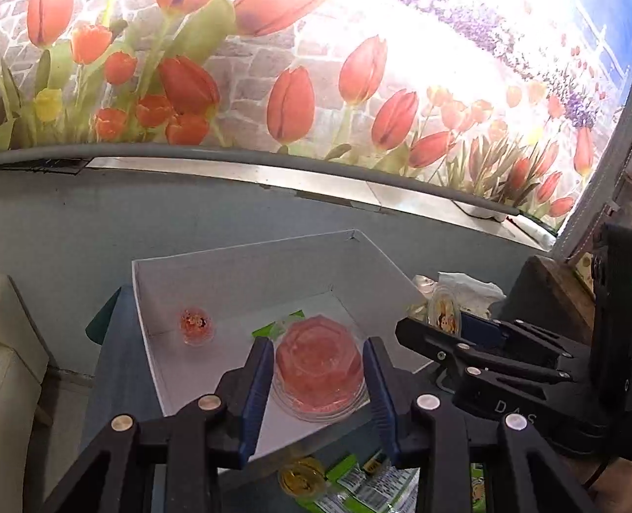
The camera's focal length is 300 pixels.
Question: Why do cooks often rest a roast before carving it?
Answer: So it keeps more of its juices

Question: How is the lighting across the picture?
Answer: Very bright at the top, dimmer below

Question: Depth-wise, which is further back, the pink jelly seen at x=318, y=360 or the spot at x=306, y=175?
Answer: spot at x=306, y=175

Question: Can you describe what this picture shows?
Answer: Black gripper fingers reach towards an open white box holding a large pinkish-red faceted item and a smaller reddish one, with a bright tulip-print backdrop behind.

